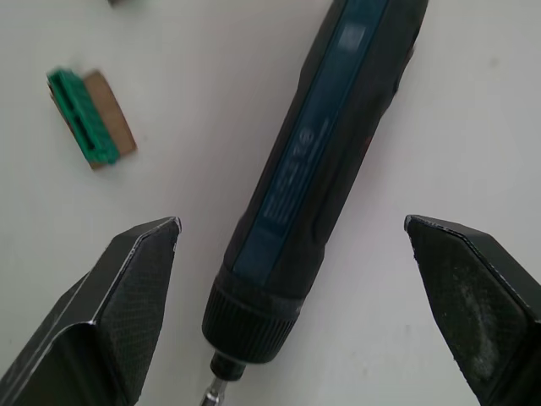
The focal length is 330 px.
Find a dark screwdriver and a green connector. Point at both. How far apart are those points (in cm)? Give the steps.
Dark screwdriver: pixel (318, 178), depth ≈ 12.2 cm
Green connector: pixel (90, 127), depth ≈ 15.3 cm
Offset across the image ≈ 10.4 cm
Depth offset = 15.3 - 12.2 = 3.1 cm
Distance = √(offset across the image² + depth offset²) = √(10.4² + 3.1²) = 10.9 cm
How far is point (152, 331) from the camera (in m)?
0.079
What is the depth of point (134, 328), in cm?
7.0
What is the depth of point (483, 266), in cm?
6.8
